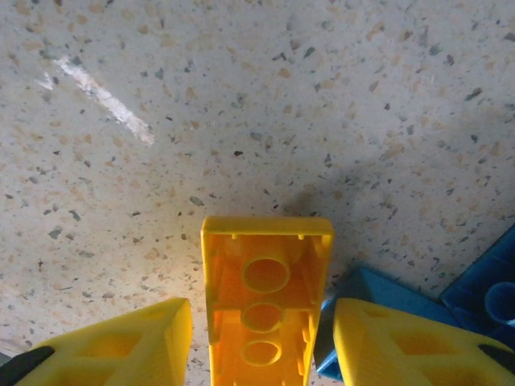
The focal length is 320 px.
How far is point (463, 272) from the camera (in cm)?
11.2
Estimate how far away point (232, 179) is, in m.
0.093
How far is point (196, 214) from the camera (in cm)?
9.8
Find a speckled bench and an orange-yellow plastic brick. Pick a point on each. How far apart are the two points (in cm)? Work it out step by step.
Speckled bench: pixel (241, 96), depth: about 8.2 cm
Orange-yellow plastic brick: pixel (265, 281), depth: about 8.6 cm
Offset in the image plane: about 5.0 cm
Depth offset = 8.6 - 8.2 = 0.4 cm
Total distance = sqrt(offset in the image plane^2 + depth offset^2) = sqrt(5.0^2 + 0.4^2) = 5.0 cm
